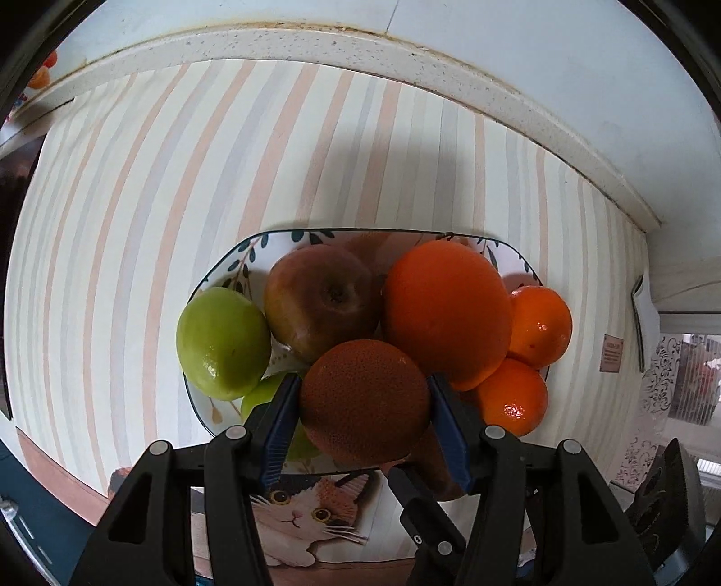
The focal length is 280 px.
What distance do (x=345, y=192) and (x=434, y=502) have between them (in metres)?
0.203

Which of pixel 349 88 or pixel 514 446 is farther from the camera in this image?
pixel 349 88

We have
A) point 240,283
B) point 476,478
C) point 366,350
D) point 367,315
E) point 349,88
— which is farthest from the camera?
point 349,88

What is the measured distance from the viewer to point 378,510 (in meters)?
0.194

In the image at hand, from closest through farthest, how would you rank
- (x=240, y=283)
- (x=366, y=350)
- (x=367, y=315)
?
1. (x=366, y=350)
2. (x=367, y=315)
3. (x=240, y=283)

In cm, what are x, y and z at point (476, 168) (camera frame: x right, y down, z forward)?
(10.6, -12.6, 21.8)

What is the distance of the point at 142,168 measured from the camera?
161 millimetres

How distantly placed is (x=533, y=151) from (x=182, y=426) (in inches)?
17.00

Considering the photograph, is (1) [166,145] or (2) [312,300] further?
(1) [166,145]

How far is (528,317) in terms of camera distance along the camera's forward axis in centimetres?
15.7

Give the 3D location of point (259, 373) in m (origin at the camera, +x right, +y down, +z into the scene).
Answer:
(-0.052, 0.034, 0.131)

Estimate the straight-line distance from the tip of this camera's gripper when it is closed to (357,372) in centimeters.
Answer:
3.2

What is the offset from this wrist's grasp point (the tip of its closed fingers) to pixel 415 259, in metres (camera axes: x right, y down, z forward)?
(0.027, -0.058, 0.008)

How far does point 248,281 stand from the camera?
165 mm

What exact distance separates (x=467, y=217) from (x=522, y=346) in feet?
0.381

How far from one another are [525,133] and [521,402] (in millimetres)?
288

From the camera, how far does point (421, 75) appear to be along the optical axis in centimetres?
19.4

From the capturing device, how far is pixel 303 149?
18.9cm

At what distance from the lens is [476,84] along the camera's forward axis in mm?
187

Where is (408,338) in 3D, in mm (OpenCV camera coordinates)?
(23, 16, 131)

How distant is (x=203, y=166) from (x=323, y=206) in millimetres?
107

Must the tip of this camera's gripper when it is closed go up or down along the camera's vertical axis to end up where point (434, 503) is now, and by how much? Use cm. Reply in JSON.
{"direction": "down", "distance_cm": 5.4}

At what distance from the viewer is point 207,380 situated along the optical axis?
0.118 m

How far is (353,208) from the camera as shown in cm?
19.6

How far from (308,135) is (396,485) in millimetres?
245

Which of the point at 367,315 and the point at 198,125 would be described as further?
the point at 198,125

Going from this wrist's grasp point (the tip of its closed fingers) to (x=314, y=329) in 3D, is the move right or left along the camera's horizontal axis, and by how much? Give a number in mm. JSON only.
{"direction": "left", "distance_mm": 21}
